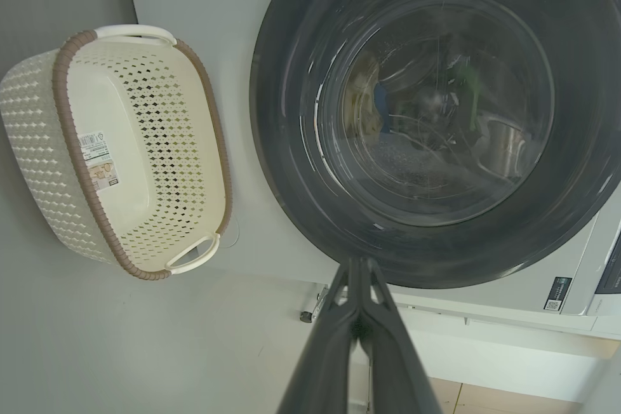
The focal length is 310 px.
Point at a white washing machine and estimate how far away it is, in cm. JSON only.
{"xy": [448, 146], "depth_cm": 45.8}
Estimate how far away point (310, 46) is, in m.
0.40
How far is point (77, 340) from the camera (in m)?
0.43
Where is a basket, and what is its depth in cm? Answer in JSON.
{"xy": [110, 115], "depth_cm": 44.7}
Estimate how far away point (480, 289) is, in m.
0.51
